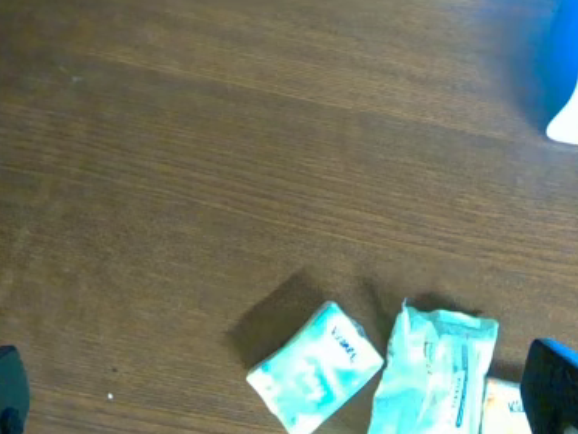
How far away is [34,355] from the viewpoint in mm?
343

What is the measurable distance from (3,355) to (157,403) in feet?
0.897

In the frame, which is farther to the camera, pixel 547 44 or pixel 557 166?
pixel 547 44

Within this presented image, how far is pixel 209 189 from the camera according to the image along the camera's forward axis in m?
0.380

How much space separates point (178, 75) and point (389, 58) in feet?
0.577

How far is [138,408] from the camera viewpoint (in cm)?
33.9

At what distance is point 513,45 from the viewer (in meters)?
0.428

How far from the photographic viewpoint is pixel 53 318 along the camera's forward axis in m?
0.349

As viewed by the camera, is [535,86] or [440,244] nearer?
[440,244]

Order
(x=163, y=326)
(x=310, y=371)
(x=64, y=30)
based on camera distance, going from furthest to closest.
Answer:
(x=64, y=30)
(x=163, y=326)
(x=310, y=371)

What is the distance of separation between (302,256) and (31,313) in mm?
195

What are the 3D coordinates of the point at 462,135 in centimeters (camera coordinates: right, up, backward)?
(13.9, 6.6, -40.4)

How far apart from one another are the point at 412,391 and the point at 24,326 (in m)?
0.263

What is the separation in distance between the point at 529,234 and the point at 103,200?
12.72 inches

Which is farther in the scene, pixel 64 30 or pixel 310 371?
pixel 64 30

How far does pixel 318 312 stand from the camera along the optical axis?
0.335 meters

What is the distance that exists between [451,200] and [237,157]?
0.552ft

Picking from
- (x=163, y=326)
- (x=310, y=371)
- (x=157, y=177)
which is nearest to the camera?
(x=310, y=371)

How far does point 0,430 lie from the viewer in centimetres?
8.8

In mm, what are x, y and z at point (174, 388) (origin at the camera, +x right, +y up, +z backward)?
(-78, -115, -343)

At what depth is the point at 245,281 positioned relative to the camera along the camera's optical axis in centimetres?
36.5

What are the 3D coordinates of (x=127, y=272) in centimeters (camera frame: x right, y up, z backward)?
(-11.6, -3.9, -36.1)

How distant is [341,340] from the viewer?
0.329 metres
